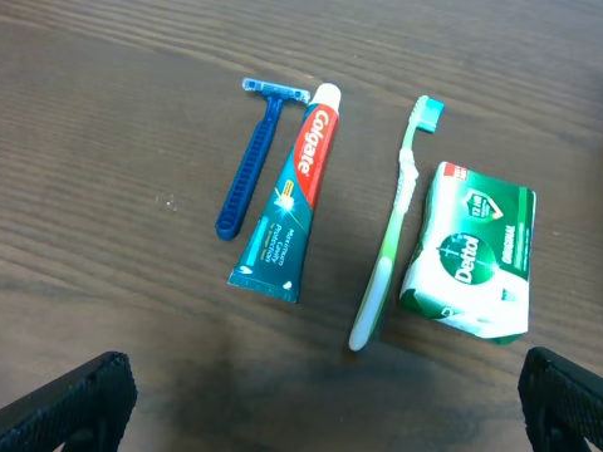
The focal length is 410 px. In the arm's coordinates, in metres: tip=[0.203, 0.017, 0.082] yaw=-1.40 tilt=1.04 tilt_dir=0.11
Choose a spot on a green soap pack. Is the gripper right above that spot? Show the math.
Green soap pack: at (466, 281)
Where the gripper would land: (289, 426)
Error right in the picture ~ 0.077 m
Error up in the picture ~ 0.059 m
Picture right, in the arm's axes = (cos(yaw), sin(yaw)) = (cos(-1.40), sin(-1.40)) = (0.170, -0.985)
Picture up, in the arm's axes = (-sin(yaw), cos(yaw)) = (0.985, 0.170)
Move = error right * picture right + error up * picture up = 0.077 * (0.170, -0.985) + 0.059 * (0.985, 0.170) = (0.071, -0.066) m
Target = tip + move = (0.203, 0.017) + (0.071, -0.066) = (0.274, -0.049) m
Length of the move = sqrt(0.071**2 + (-0.066)**2) = 0.097 m
Lined up (within 0.02 m)? 0.097 >= 0.02, so no
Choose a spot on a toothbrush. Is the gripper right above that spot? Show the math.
Toothbrush: at (427, 111)
Where the gripper would land: (289, 426)
Error right in the picture ~ 0.083 m
Error up in the picture ~ 0.195 m
Picture right, in the arm's axes = (cos(yaw), sin(yaw)) = (cos(-1.40), sin(-1.40)) = (0.170, -0.985)
Picture up, in the arm's axes = (-sin(yaw), cos(yaw)) = (0.985, 0.170)
Move = error right * picture right + error up * picture up = 0.083 * (0.170, -0.985) + 0.195 * (0.985, 0.170) = (0.206, -0.049) m
Target = tip + move = (0.203, 0.017) + (0.206, -0.049) = (0.409, -0.032) m
Length of the move = sqrt(0.206**2 + (-0.049)**2) = 0.212 m
Lined up (within 0.02 m)? 0.212 >= 0.02, so no
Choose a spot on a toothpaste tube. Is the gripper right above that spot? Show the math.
Toothpaste tube: at (268, 271)
Where the gripper would land: (289, 426)
Error right in the picture ~ -0.015 m
Error up in the picture ~ 0.068 m
Picture right, in the arm's axes = (cos(yaw), sin(yaw)) = (cos(-1.40), sin(-1.40)) = (0.170, -0.985)
Picture up, in the arm's axes = (-sin(yaw), cos(yaw)) = (0.985, 0.170)
Move = error right * picture right + error up * picture up = -0.015 * (0.170, -0.985) + 0.068 * (0.985, 0.170) = (0.064, 0.026) m
Target = tip + move = (0.203, 0.017) + (0.064, 0.026) = (0.267, 0.043) m
Length of the move = sqrt(0.064**2 + 0.026**2) = 0.069 m
Lined up (within 0.02 m)? 0.069 >= 0.02, so no
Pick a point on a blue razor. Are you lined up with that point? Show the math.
Blue razor: at (279, 93)
Where the gripper would land: (289, 426)
Error right in the picture ~ -0.017 m
Error up in the picture ~ 0.199 m
Picture right, in the arm's axes = (cos(yaw), sin(yaw)) = (cos(-1.40), sin(-1.40)) = (0.170, -0.985)
Picture up, in the arm's axes = (-sin(yaw), cos(yaw)) = (0.985, 0.170)
Move = error right * picture right + error up * picture up = -0.017 * (0.170, -0.985) + 0.199 * (0.985, 0.170) = (0.193, 0.051) m
Target = tip + move = (0.203, 0.017) + (0.193, 0.051) = (0.396, 0.068) m
Length of the move = sqrt(0.193**2 + 0.051**2) = 0.200 m
Lined up (within 0.02 m)? 0.200 >= 0.02, so no
